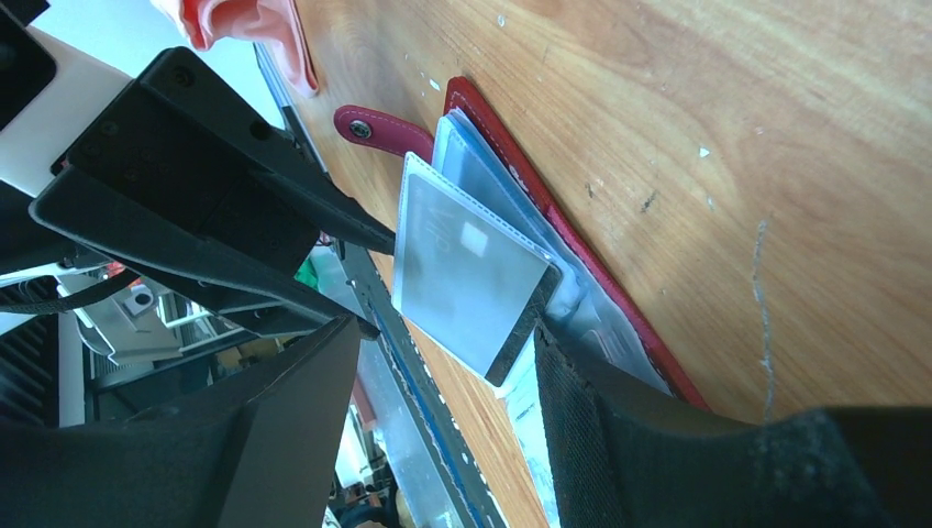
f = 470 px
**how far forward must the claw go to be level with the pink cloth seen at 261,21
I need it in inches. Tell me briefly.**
Estimated 11.6 in.

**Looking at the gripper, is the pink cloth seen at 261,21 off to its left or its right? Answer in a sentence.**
Pretty sure it's left.

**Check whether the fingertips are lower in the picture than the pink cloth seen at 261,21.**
Yes.

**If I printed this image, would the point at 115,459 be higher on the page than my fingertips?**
No.

